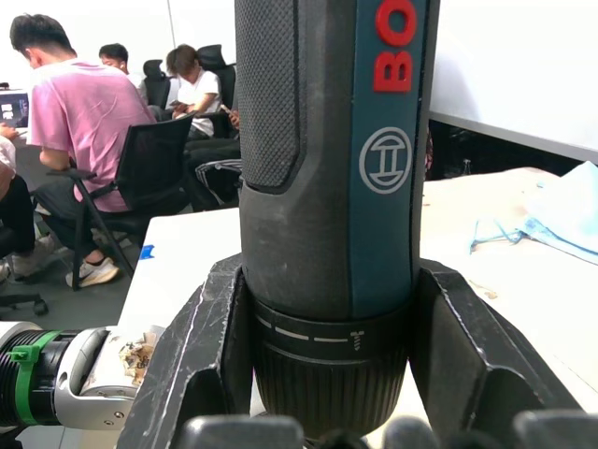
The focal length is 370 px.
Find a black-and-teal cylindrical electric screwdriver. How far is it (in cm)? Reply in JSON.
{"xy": [334, 72], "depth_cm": 5.7}
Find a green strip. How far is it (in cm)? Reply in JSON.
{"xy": [25, 354], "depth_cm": 21.1}
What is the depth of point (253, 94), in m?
0.063
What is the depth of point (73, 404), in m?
0.207
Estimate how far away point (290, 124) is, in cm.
6.0
